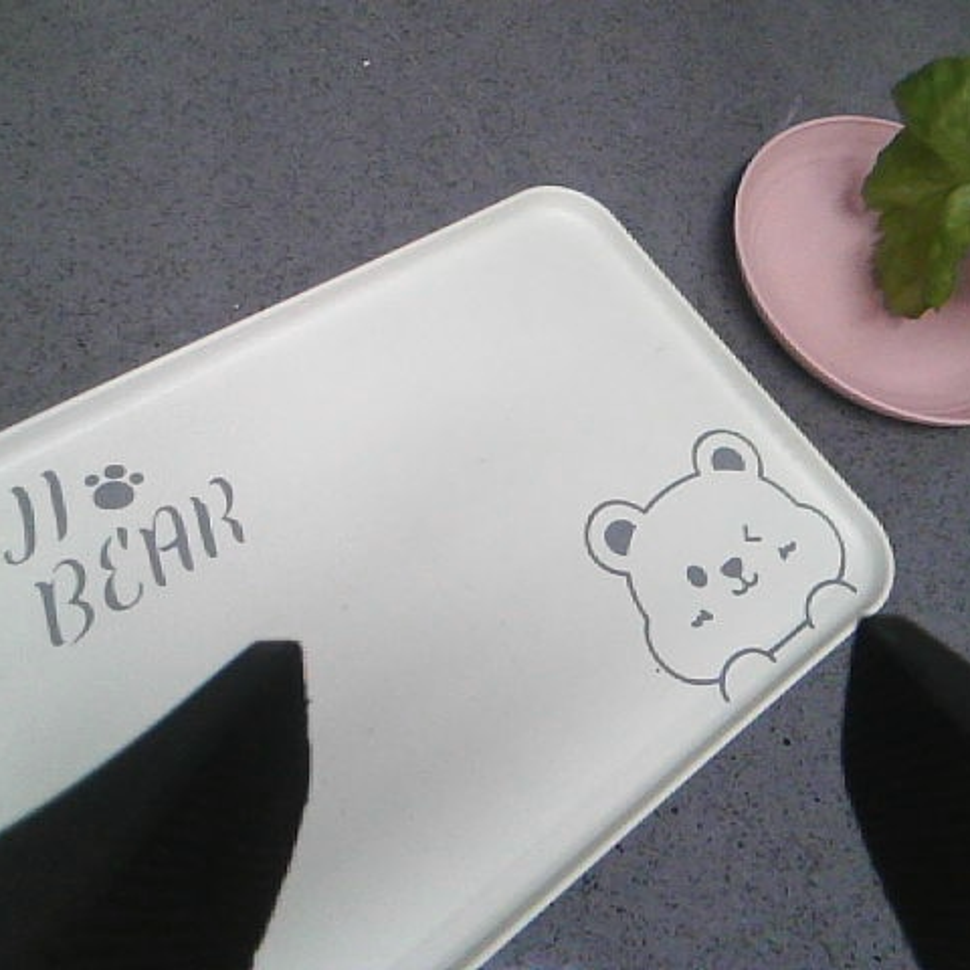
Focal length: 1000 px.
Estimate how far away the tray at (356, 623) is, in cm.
40.1
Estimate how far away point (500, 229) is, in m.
0.502
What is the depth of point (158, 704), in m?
0.369
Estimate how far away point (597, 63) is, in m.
0.581
